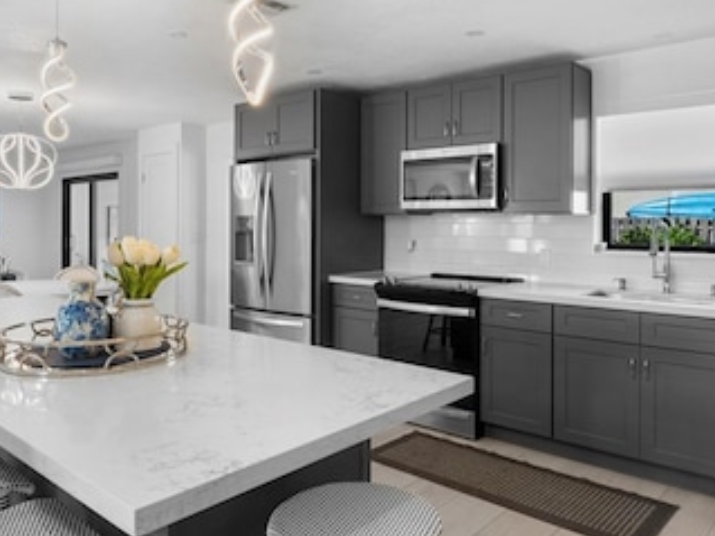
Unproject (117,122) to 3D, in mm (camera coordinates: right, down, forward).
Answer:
(-2576, -1582, 6876)

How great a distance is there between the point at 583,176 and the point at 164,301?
4788 millimetres

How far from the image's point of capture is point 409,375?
1862mm

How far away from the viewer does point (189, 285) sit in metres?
7.06

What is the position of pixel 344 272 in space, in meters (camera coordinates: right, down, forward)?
(-0.10, 0.03, 5.01)

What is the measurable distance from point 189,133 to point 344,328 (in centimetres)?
336

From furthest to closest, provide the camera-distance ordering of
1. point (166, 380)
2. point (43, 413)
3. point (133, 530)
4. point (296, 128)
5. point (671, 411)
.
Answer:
point (296, 128) > point (671, 411) > point (166, 380) > point (43, 413) > point (133, 530)

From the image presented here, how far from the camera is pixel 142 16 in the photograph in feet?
11.1

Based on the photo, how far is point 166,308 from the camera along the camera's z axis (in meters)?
7.04

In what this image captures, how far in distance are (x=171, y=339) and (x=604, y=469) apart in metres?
2.50

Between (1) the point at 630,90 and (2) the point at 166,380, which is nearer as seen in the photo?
(2) the point at 166,380

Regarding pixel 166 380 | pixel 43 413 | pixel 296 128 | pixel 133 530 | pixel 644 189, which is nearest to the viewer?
pixel 133 530

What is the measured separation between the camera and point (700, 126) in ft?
11.8

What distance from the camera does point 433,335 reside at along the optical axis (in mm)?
4130

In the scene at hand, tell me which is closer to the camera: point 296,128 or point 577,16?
point 577,16

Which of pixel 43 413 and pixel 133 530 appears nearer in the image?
pixel 133 530

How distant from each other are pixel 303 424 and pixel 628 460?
103 inches

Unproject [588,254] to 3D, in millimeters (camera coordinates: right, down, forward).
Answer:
(1499, -94, 4112)

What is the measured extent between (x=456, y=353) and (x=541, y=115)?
62.7 inches

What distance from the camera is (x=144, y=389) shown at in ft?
5.77

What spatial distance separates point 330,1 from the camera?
3.10 meters

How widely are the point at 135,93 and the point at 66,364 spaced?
12.9 feet

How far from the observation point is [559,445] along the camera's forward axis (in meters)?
3.70
